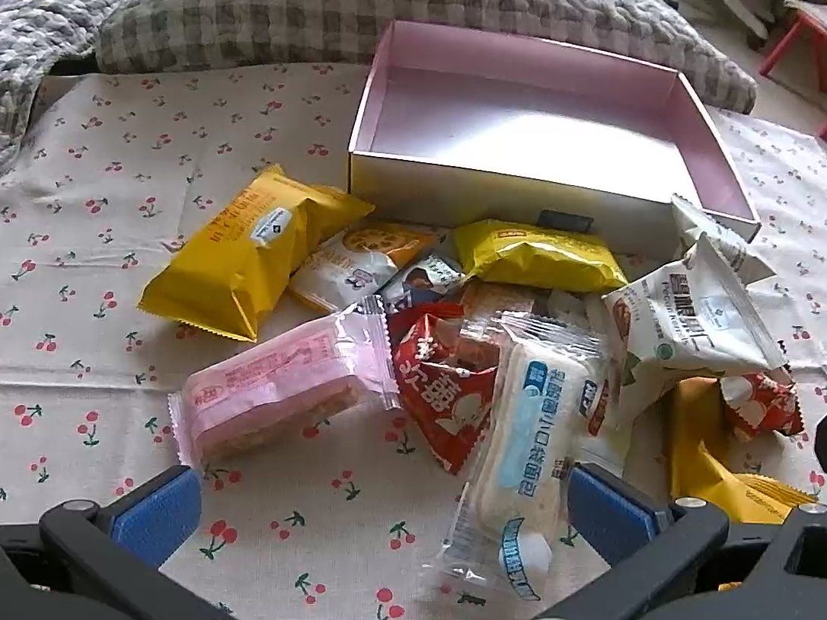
Input: If the aim is to nudge the big yellow packet seen at (234, 268) so it ends up further from the small yellow packet seen at (496, 250), should the gripper contact the big yellow packet seen at (234, 268) on its right or left side from the camera's perspective?
(A) left
(B) right
Output: (B)
Input: Suppose the image is cut down the middle and the two halves trade places. Would the big yellow packet seen at (234, 268) then sit in the left-hand half?
(A) no
(B) yes
Output: (A)
